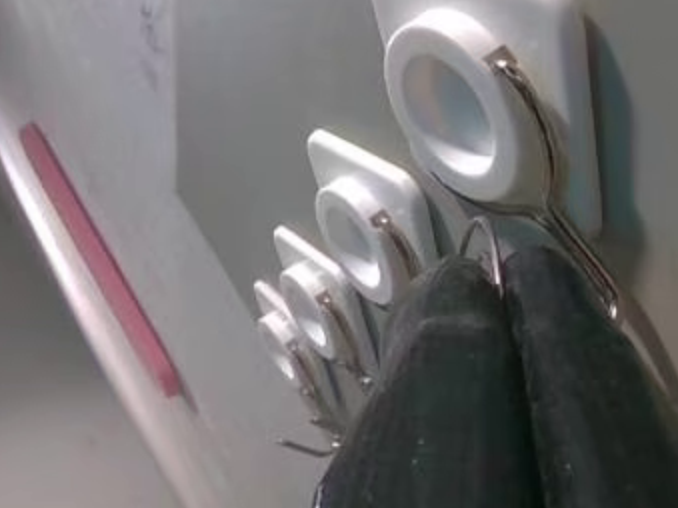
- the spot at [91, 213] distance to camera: 28.3 inches
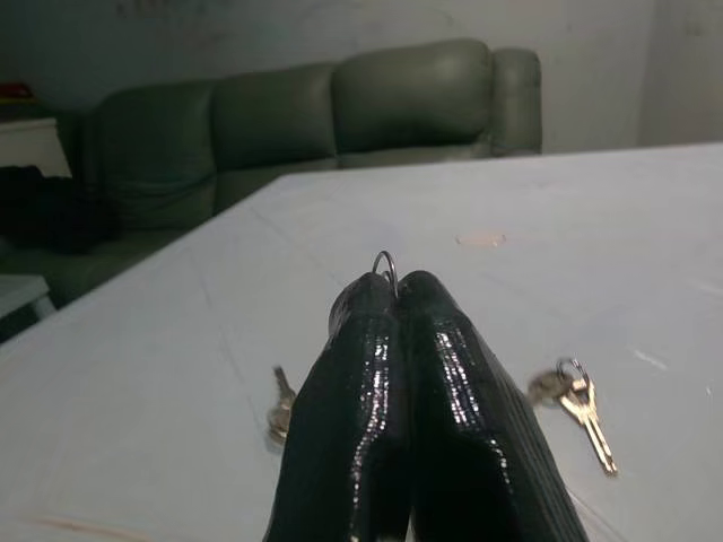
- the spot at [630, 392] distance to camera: 9.5 inches
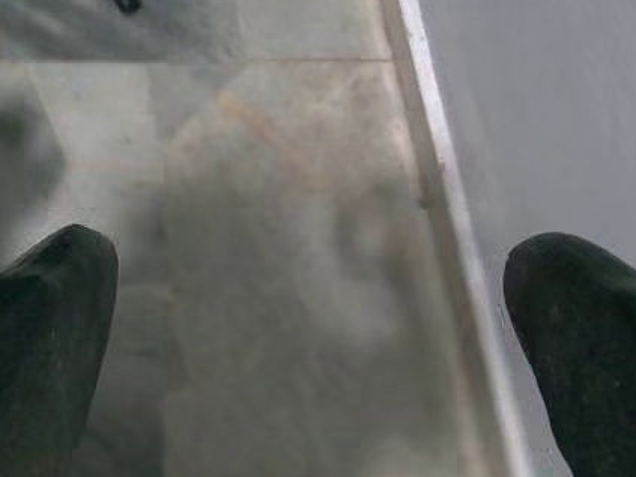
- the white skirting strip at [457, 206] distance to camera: 24.0 inches
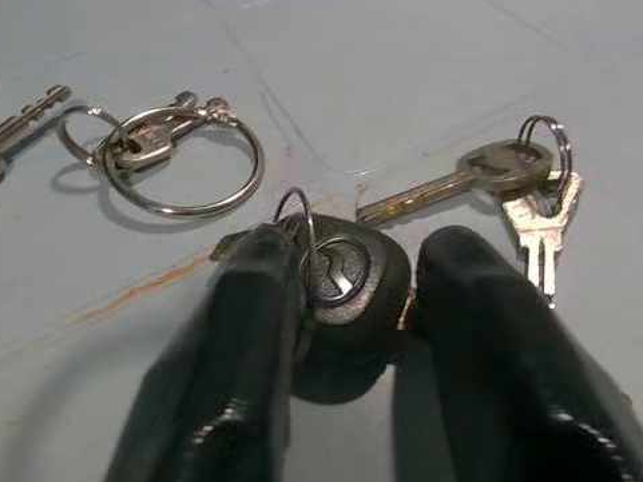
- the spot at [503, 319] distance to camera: 3.0 inches
